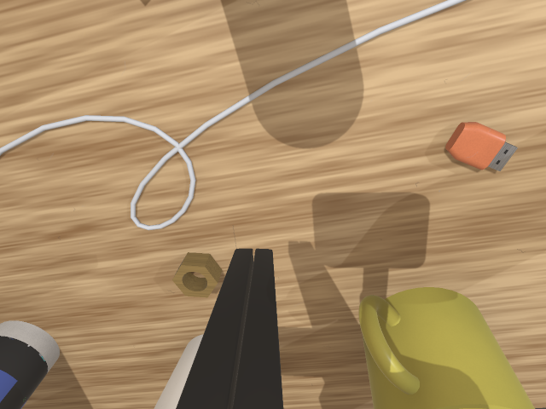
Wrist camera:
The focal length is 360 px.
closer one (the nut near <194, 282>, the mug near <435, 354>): the mug
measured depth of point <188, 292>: 0.234 metres
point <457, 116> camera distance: 0.178 metres
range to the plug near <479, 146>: 0.174 metres
